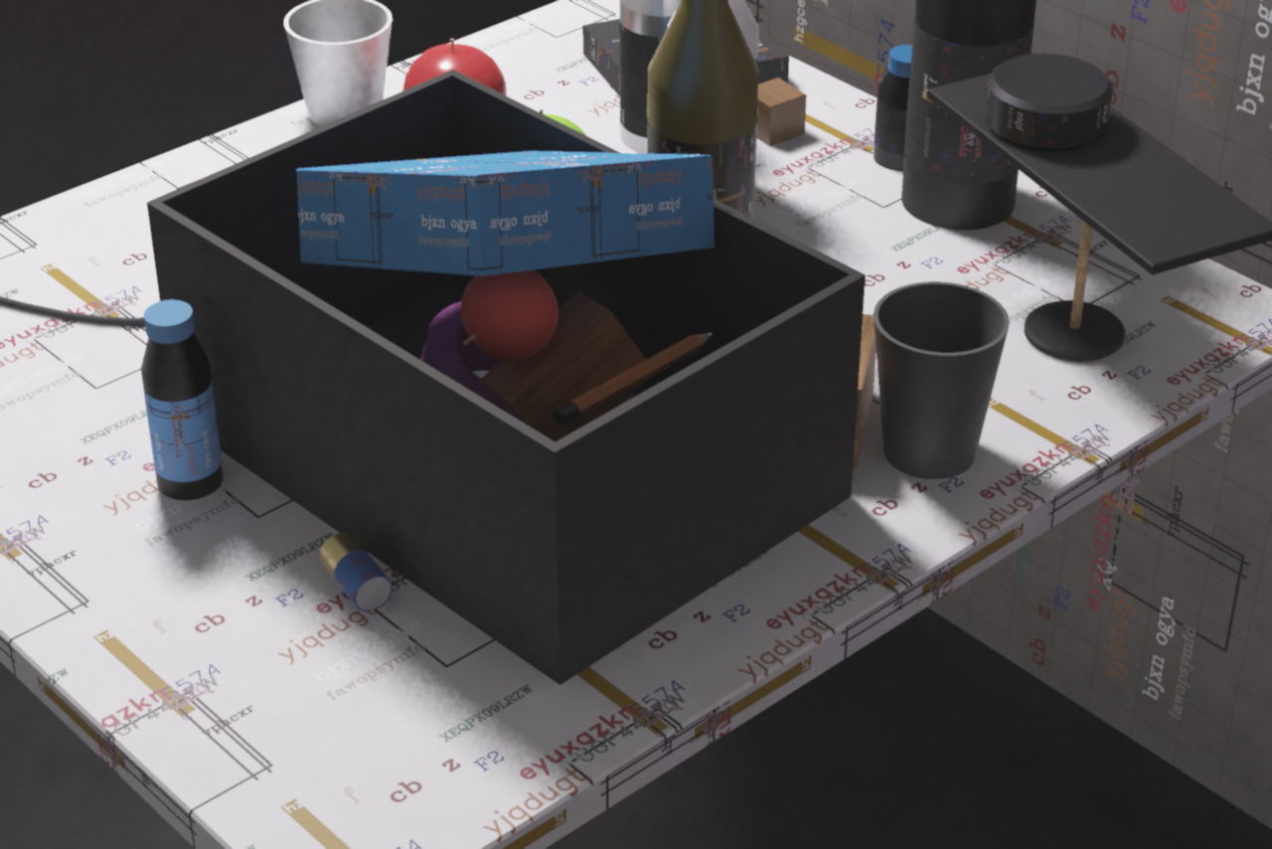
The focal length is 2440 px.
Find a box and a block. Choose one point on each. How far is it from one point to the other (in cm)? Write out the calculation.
Box: at (505, 211), depth ≈ 141.5 cm
Block: at (566, 369), depth ≈ 148.9 cm
Difference in the image plane ≈ 9.6 cm
Depth difference = 148.9 - 141.5 = 7.4 cm
Distance = √(difference in the image plane² + depth difference²) = √(9.6² + 7.4²) = 12.1 cm
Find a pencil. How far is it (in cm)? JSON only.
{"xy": [629, 379], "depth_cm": 149.8}
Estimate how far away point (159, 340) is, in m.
1.518
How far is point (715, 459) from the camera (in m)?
1.454
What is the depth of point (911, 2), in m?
2.126
